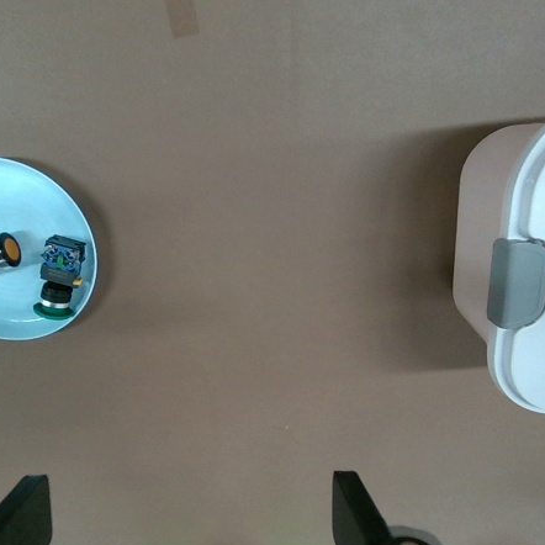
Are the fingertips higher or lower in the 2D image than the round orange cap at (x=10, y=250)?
lower
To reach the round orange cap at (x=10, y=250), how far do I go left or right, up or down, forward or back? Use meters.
0.20 to the left; 0.08 up; 0.30 forward
